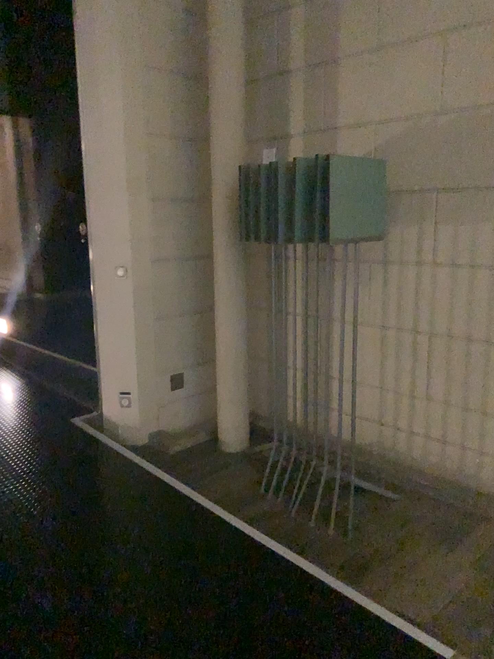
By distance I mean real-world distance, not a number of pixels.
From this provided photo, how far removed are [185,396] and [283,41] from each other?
2.52 metres

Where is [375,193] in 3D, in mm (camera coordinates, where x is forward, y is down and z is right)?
(2779, -655, 658)

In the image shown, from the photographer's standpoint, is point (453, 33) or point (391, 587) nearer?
point (391, 587)

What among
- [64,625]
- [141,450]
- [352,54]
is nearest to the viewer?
[64,625]

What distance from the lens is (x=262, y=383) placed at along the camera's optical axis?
380cm

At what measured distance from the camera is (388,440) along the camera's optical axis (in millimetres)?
3467

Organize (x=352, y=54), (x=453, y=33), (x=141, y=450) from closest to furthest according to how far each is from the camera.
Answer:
(x=453, y=33)
(x=352, y=54)
(x=141, y=450)

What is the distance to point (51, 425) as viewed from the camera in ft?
12.1

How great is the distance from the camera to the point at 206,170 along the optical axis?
11.9ft

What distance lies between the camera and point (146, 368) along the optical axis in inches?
148

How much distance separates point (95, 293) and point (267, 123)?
1.68m

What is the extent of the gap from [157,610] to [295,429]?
1778mm

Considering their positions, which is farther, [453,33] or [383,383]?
[383,383]

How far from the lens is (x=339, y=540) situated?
8.65 feet

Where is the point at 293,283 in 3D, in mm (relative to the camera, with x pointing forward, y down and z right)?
(3672, -262, 318)

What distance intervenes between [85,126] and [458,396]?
282cm

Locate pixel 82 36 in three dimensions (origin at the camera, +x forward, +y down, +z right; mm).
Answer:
(3391, -1772, -1014)

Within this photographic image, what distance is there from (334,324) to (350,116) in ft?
4.25

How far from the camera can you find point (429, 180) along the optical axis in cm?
302

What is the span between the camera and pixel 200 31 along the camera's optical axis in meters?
3.56

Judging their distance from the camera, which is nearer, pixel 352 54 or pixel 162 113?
pixel 352 54

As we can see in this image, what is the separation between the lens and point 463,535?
8.68ft

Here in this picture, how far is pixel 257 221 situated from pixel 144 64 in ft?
4.57
